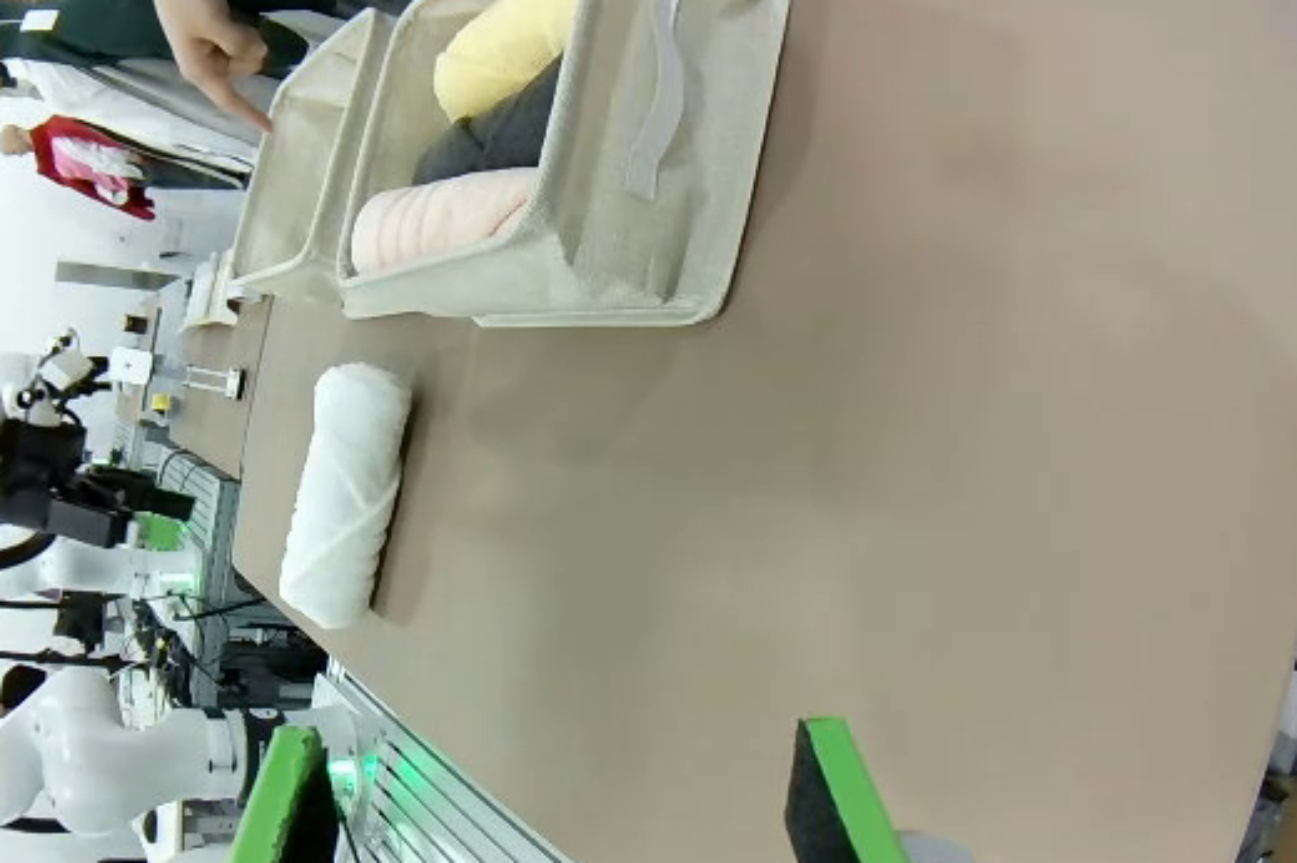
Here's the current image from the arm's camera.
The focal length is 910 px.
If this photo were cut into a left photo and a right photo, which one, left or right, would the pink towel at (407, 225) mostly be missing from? right
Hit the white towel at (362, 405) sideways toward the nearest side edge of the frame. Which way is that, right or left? left
